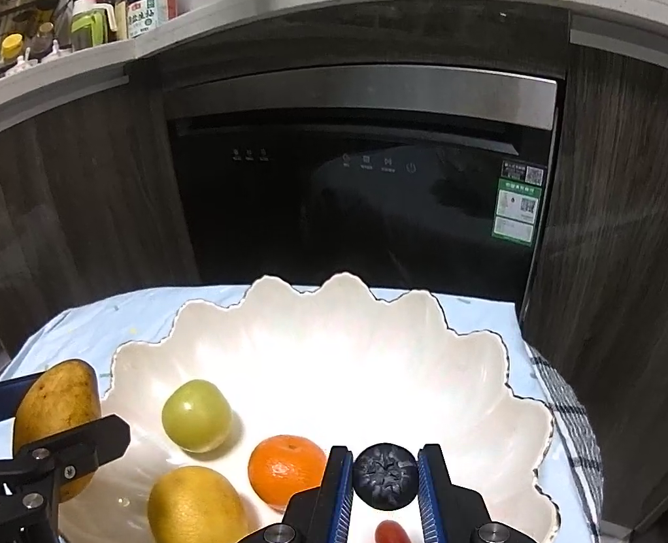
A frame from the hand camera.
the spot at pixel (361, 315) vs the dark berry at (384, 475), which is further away The spot at pixel (361, 315)
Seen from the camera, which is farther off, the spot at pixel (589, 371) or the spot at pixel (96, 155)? The spot at pixel (96, 155)
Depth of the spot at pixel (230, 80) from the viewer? 0.507 meters
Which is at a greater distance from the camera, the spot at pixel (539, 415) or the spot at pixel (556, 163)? The spot at pixel (556, 163)
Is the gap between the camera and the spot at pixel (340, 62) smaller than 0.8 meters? Yes
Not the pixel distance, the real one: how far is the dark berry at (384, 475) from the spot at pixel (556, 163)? 0.344 meters
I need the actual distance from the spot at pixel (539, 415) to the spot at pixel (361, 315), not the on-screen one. 0.149 meters
